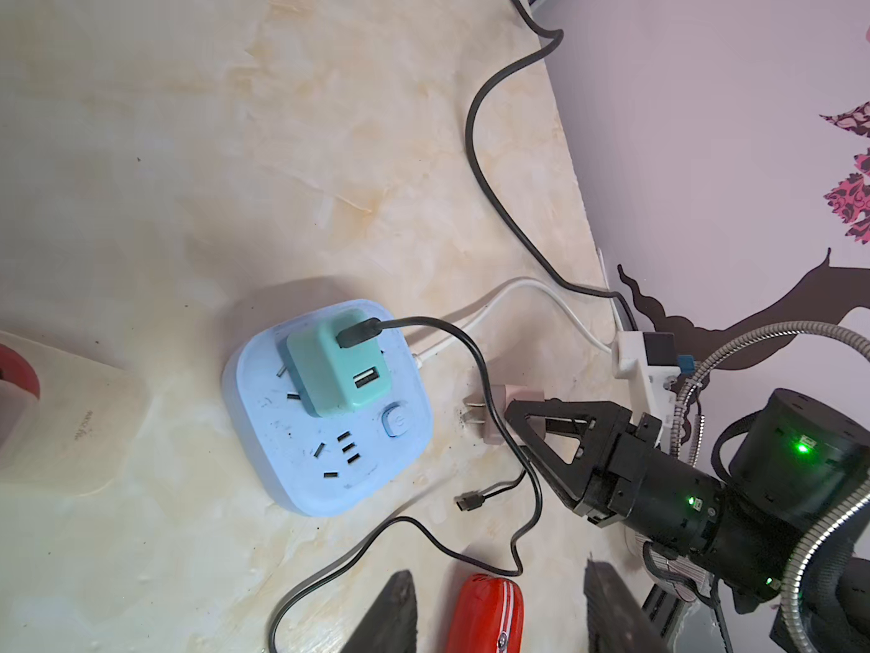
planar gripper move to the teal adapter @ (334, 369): Left 6.9 cm, then up 0.4 cm
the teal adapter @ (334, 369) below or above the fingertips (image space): Above
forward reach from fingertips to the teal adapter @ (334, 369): 9.6 cm
